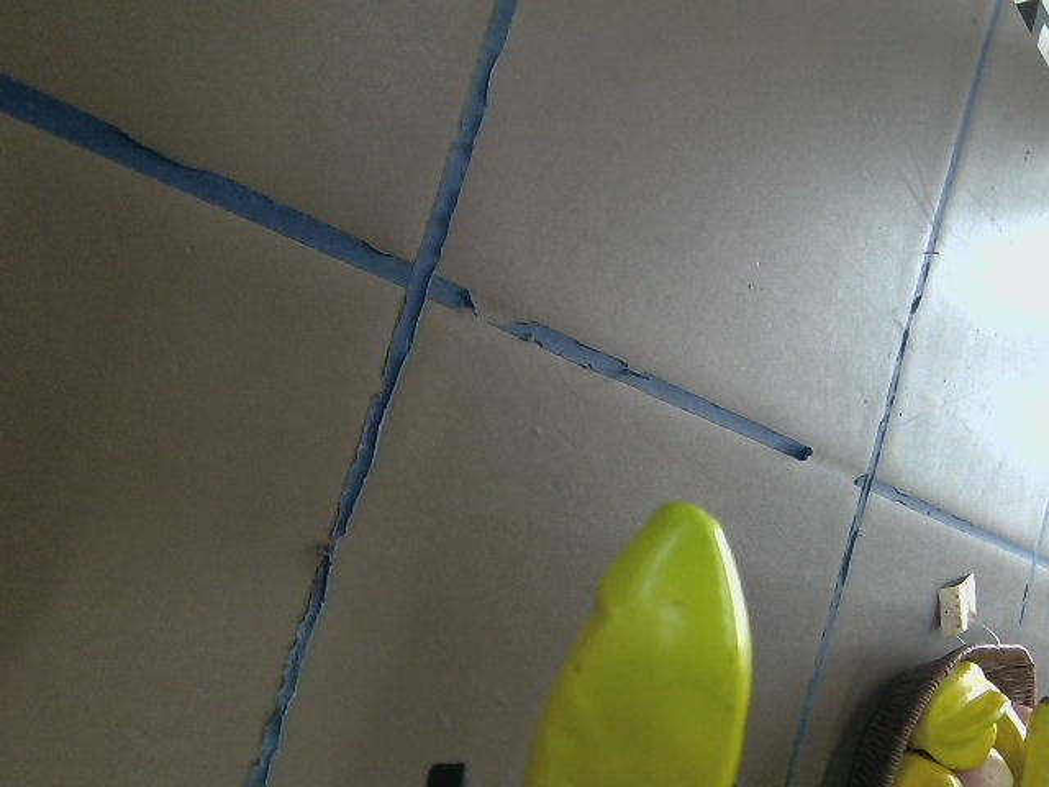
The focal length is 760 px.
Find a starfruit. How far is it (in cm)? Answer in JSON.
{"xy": [646, 705], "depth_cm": 12.7}
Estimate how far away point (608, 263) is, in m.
0.361
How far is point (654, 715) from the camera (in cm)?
12.7
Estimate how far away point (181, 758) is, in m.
0.265
